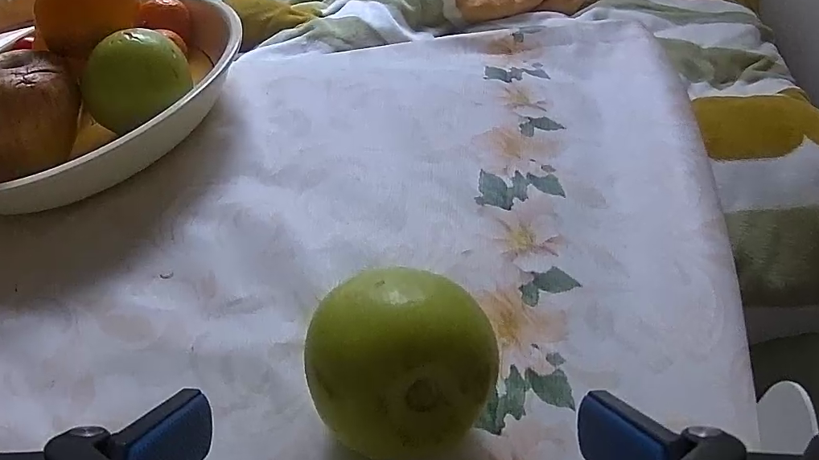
Width of the green apple seen at (402, 349) greater than 36 mm? True or false?
Answer:
true
what's the real distance the green apple seen at (402, 349) to the bowl seen at (111, 160)
Tell me briefly.
Answer:
I'd say 160 mm.
Guess how far the orange seen at (84, 4) is from the lens. Tell me briefly.
Answer:
The orange seen at (84, 4) sits about 240 mm away.
Find the depth of the bowl seen at (111, 160). Tell me briefly.
Answer:
230 mm from the camera.
Compute the depth of the green apple seen at (402, 349) in camera coordinates. Tell me briefly.
Answer:
I'd estimate 142 mm.
